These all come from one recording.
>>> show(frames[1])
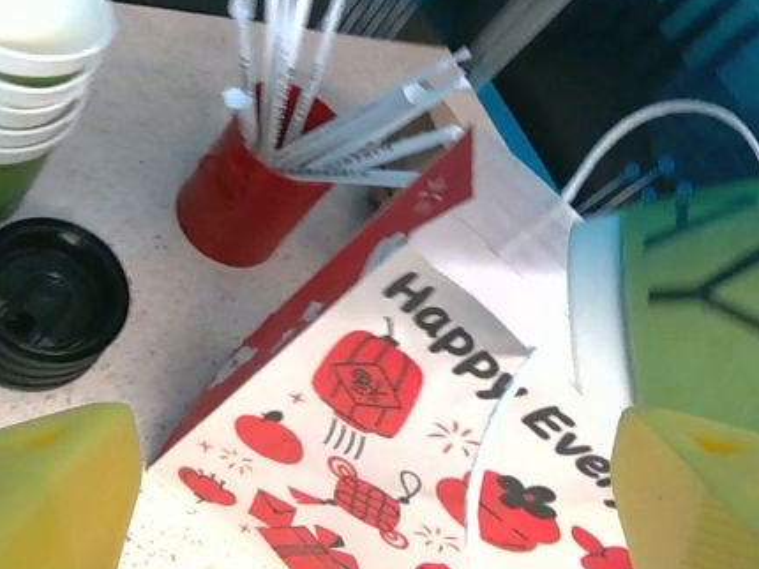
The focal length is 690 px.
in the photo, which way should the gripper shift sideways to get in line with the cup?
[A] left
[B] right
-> [A]
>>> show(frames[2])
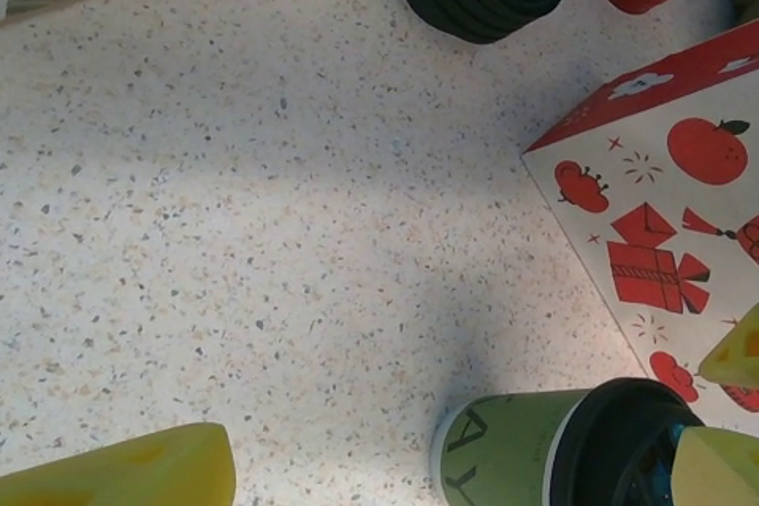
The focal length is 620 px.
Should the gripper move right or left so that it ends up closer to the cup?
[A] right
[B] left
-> [A]
